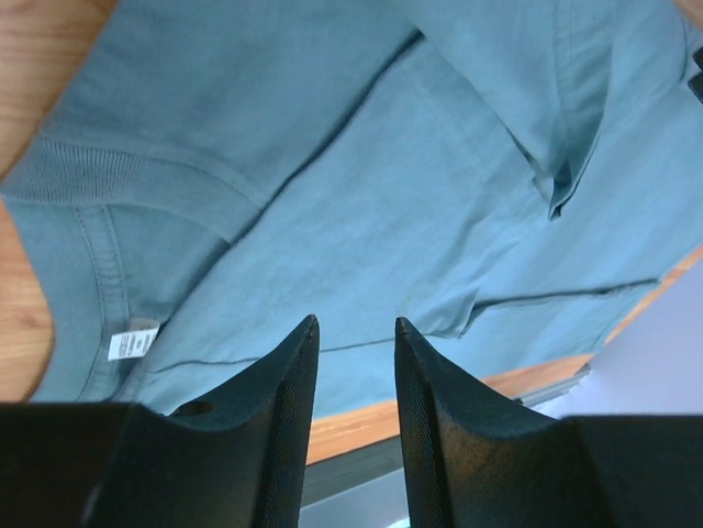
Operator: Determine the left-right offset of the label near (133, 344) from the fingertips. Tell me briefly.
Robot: Taken left-right from the claw, the label near (133, 344) is located 10.4cm to the left.
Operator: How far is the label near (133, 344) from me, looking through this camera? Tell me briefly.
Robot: The range from the camera to the label near (133, 344) is 19.8cm.
